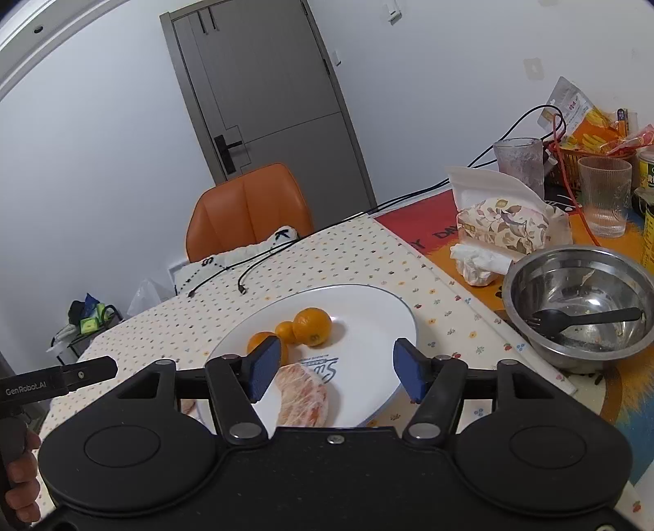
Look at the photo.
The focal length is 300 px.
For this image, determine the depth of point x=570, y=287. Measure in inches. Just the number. 8.7
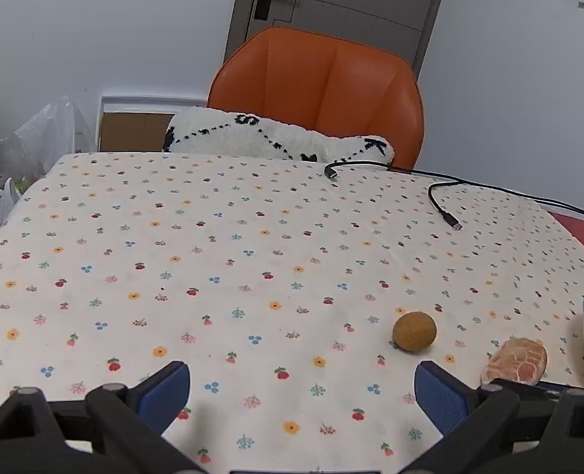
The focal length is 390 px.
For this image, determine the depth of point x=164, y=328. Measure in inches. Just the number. 8.3
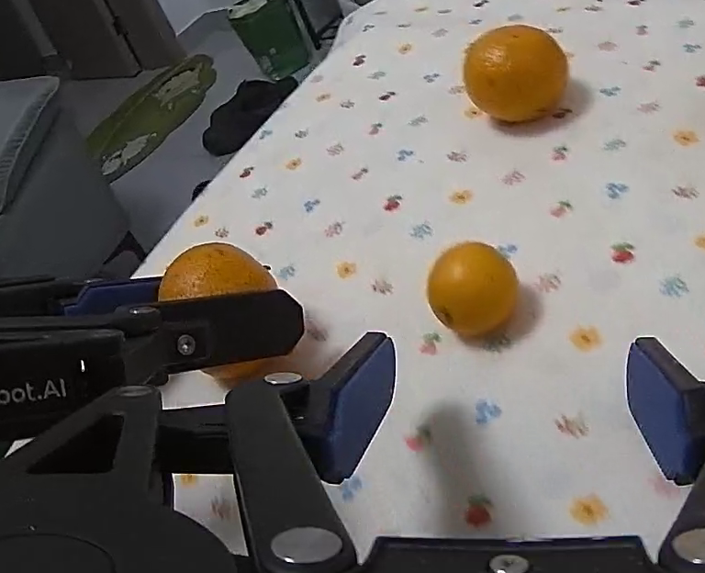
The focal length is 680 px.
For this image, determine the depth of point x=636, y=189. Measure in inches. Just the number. 8.0
